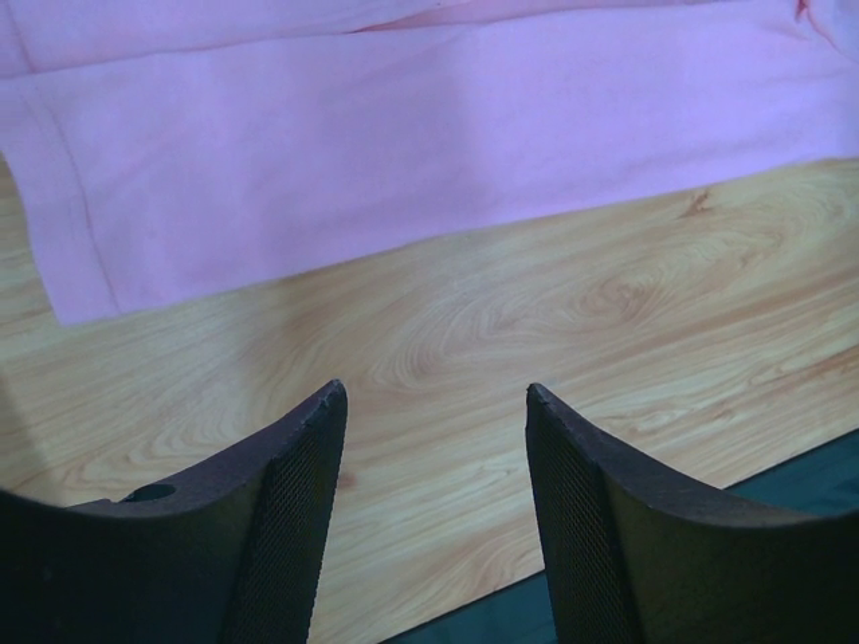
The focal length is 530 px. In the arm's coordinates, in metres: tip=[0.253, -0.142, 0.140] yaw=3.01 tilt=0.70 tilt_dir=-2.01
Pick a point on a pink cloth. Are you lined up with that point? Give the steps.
Pink cloth: pixel (201, 146)
Spot straight below the gripper: (372, 316)
Gap right in the picture ≈ -0.076 m
Gap up in the picture ≈ 0.082 m
Picture right, in the arm's axes = (cos(yaw), sin(yaw)) = (cos(3.01), sin(3.01)) = (-0.991, 0.131)
Picture up, in the arm's axes = (-sin(yaw), cos(yaw)) = (-0.131, -0.991)
Move = gap right × picture right + gap up × picture up = -0.076 × (-0.991, 0.131) + 0.082 × (-0.131, -0.991) = (0.065, -0.091) m
New position = tip + move = (0.253, -0.142) + (0.065, -0.091) = (0.318, -0.233) m
Length of the move = √(0.065² + (-0.091)²) = 0.112 m
Lined up (within 0.02 m)? 0.112 ≥ 0.02, so no
